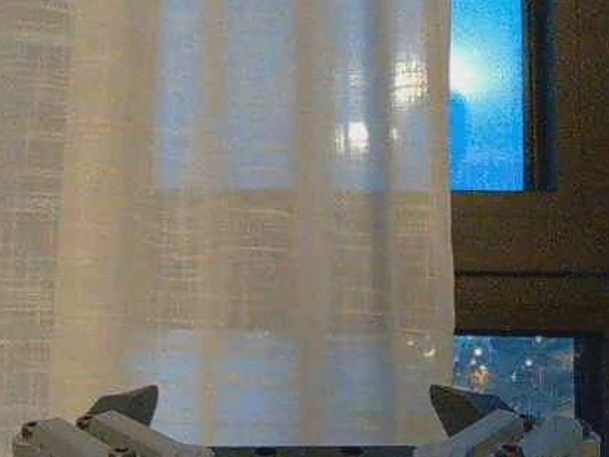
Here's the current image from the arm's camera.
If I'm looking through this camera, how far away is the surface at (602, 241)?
488 millimetres.
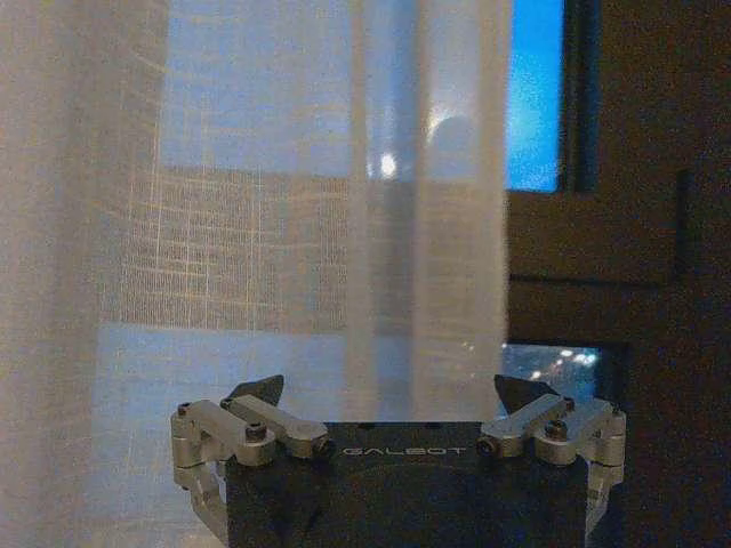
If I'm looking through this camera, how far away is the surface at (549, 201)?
346 millimetres.
